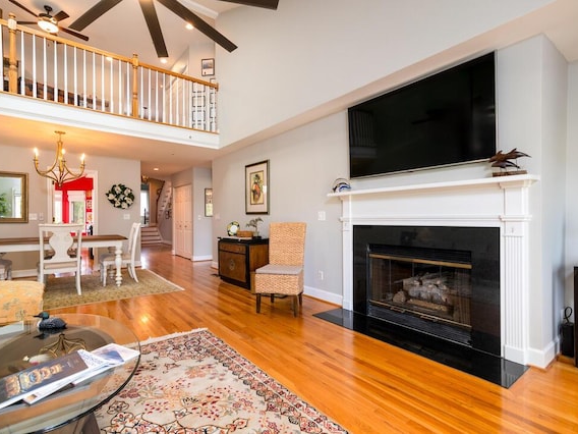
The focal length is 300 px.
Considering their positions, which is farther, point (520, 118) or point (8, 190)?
point (8, 190)

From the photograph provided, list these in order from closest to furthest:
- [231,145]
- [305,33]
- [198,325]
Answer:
[198,325], [305,33], [231,145]

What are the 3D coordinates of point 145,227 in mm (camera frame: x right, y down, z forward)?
(-6320, 469, 12795)

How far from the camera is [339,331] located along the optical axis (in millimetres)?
2918

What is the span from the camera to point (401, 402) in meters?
1.81

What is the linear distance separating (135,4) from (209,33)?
318 cm

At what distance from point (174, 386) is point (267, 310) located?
1.72m

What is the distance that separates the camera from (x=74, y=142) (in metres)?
5.01

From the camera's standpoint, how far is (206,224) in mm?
7649

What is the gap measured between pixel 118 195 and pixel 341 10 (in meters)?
5.67

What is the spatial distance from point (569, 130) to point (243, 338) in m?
3.40

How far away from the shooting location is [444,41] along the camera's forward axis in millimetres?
2414

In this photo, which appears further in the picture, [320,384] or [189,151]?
[189,151]

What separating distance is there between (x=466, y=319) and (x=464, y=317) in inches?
0.9

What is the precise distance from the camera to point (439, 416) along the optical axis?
1690 millimetres

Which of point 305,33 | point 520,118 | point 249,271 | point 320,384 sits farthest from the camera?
point 249,271

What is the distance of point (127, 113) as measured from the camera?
15.4 feet

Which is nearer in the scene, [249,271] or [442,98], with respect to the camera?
[442,98]

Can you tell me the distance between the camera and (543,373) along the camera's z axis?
2165mm

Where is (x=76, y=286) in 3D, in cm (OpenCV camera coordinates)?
(-313, 103, 426)

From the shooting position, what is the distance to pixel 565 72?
8.61 feet

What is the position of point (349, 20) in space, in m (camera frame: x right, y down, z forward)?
(0.63, -2.04, 3.11)

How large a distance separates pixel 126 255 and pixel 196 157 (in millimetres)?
2462
